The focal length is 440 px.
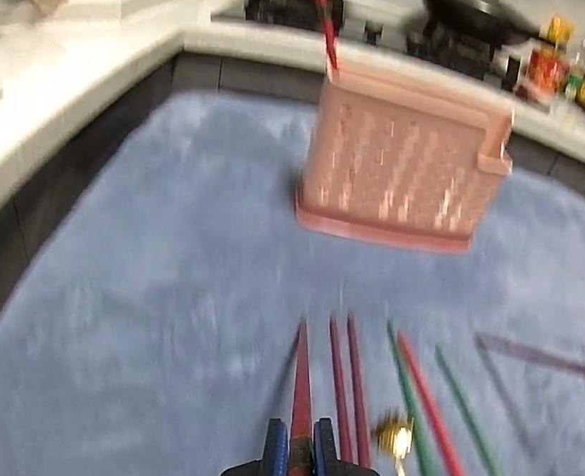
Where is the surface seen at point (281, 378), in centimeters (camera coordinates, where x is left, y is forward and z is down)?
(0.7, 28.3, 9.4)

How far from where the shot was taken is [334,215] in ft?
1.344

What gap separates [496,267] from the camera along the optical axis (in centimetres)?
42.6

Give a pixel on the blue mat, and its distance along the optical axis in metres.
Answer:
(126, 309), 0.305 metres

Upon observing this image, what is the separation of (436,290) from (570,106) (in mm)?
1045

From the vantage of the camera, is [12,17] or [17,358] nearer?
[17,358]

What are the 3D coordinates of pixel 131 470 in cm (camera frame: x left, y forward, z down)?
(9.6, 21.5, 13.1)

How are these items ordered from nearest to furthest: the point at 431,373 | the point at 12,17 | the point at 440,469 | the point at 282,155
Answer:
the point at 440,469 < the point at 431,373 < the point at 282,155 < the point at 12,17

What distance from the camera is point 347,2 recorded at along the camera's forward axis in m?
1.188

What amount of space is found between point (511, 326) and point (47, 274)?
1.344ft

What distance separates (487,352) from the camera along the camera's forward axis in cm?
33.3

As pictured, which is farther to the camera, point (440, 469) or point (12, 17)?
point (12, 17)

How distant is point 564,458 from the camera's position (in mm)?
262

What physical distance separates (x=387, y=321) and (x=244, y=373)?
0.126 meters

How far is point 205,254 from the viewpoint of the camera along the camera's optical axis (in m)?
0.363

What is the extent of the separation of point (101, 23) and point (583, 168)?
1.041m

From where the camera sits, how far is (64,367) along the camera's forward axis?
25.8cm

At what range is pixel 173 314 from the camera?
30.9cm
